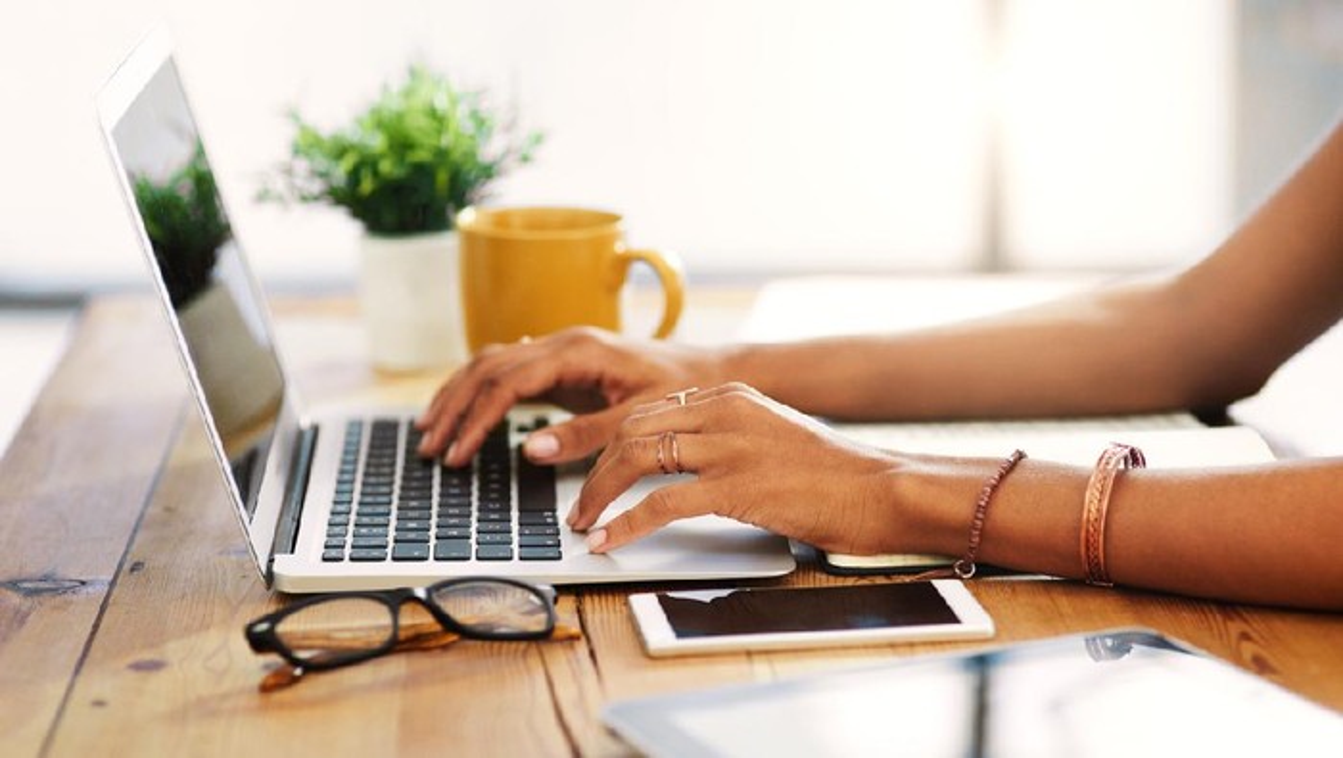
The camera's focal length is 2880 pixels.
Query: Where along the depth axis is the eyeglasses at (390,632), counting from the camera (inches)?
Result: Around 44.6 in
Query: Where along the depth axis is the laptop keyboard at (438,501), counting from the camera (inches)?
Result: Around 51.3 in
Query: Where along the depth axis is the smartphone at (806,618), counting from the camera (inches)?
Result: Around 45.3 in
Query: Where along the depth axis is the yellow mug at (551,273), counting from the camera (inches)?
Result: Around 60.5 in
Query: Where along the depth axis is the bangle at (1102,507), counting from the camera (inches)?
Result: Around 46.7 in
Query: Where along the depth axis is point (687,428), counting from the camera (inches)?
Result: Around 49.0 in
